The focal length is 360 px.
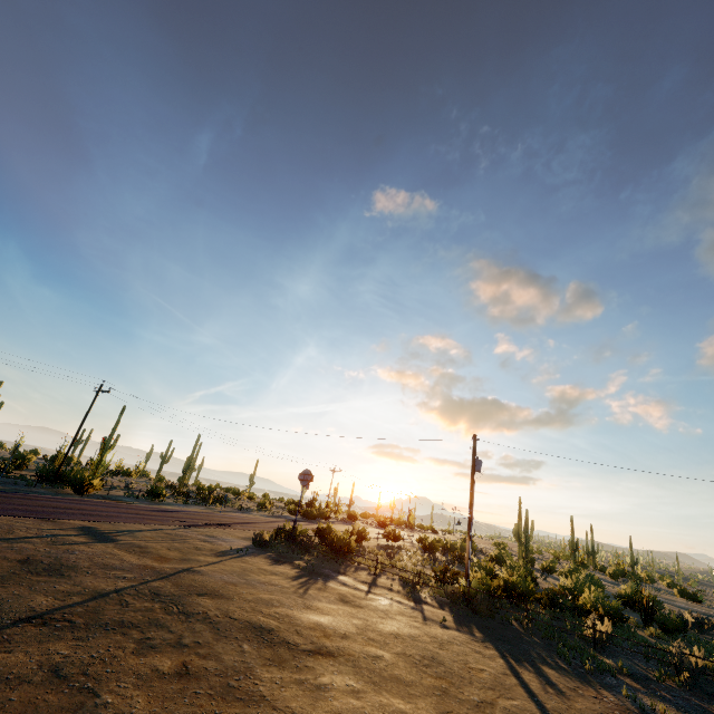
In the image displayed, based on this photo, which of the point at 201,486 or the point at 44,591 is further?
the point at 201,486

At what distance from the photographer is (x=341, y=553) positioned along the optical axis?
2208cm

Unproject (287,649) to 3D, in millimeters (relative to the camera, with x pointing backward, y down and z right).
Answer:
(-8219, 6742, -1605)

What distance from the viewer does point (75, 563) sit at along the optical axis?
10680 millimetres

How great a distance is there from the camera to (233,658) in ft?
24.0

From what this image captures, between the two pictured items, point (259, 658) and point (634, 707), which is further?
point (634, 707)

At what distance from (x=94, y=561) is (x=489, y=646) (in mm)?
12946

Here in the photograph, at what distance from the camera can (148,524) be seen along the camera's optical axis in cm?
1958

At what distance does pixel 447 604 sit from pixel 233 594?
1061 centimetres

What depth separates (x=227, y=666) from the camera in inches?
275

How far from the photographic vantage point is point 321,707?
6254 mm

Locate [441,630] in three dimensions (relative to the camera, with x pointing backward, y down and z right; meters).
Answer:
(-12.14, 9.31, 2.86)

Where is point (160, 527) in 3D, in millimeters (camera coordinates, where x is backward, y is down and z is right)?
(-19688, 9382, -10859)

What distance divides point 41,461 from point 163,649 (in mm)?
67782

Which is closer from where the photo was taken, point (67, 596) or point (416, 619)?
point (67, 596)

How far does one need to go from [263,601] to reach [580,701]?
345 inches

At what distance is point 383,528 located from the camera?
70.9 meters

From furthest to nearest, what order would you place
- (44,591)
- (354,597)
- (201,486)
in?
(201,486) → (354,597) → (44,591)

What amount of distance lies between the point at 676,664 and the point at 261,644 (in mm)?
15237

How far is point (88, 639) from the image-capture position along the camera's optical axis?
6.93 meters

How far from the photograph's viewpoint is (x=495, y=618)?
15625mm

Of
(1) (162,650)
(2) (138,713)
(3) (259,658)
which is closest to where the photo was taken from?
(2) (138,713)

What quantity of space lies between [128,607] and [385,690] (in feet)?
20.7
